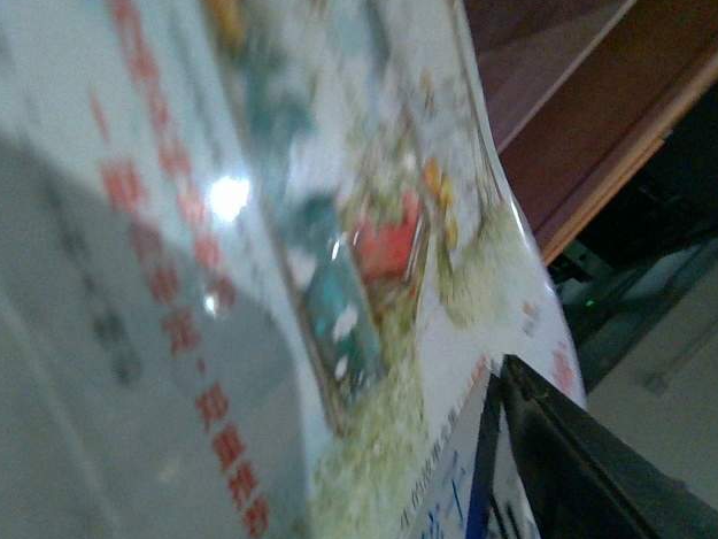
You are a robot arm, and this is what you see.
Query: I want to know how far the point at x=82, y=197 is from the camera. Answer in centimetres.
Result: about 6.3 cm
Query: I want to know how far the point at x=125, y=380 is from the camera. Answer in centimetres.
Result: about 6.4 cm
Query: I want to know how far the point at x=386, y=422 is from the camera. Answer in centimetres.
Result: about 8.7 cm
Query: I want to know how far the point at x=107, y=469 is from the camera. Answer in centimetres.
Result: about 5.8 cm
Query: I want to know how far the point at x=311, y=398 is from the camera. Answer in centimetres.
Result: about 7.4 cm
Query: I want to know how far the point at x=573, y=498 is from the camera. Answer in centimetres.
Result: about 7.2 cm
